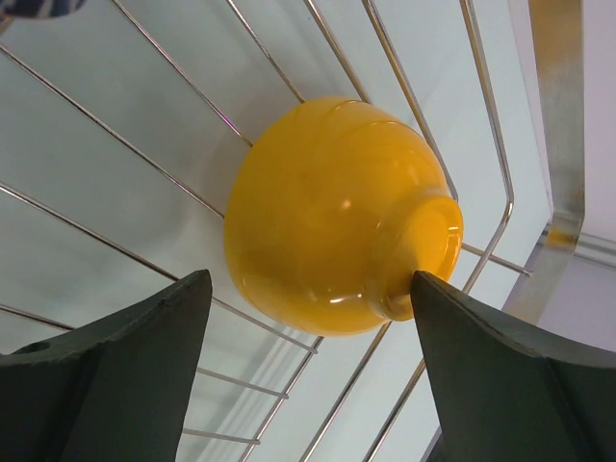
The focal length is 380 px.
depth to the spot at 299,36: 0.16 m
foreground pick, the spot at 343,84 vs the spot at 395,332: The spot at 343,84
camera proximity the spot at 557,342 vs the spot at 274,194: The spot at 557,342
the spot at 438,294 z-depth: 0.12 m
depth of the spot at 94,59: 0.12 m
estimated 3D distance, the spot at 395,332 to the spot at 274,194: 0.22 m
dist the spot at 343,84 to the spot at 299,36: 0.03 m
